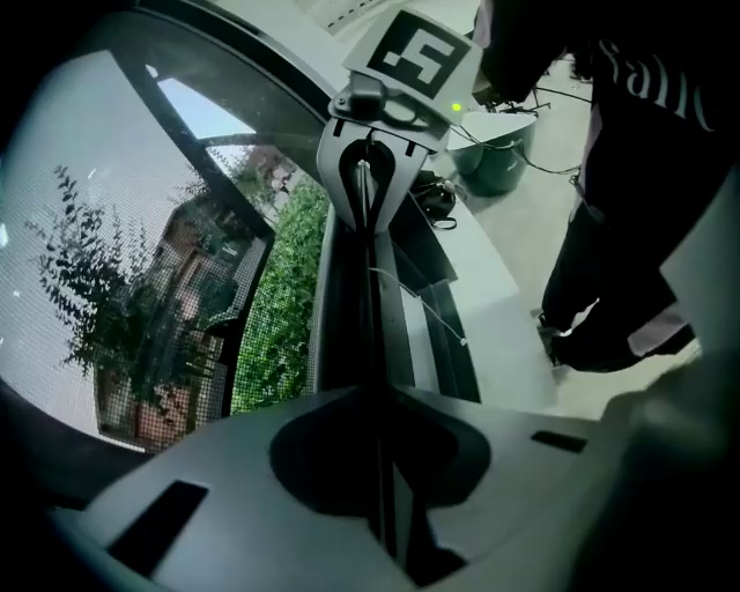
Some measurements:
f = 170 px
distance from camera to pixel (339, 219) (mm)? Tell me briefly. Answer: Around 173 mm.
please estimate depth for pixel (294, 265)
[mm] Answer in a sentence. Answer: Its depth is about 569 mm.
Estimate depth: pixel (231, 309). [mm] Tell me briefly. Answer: About 321 mm from the camera.
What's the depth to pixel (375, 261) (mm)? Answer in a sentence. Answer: I'd say 156 mm.
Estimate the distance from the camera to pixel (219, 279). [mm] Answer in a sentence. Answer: I'd estimate 310 mm.
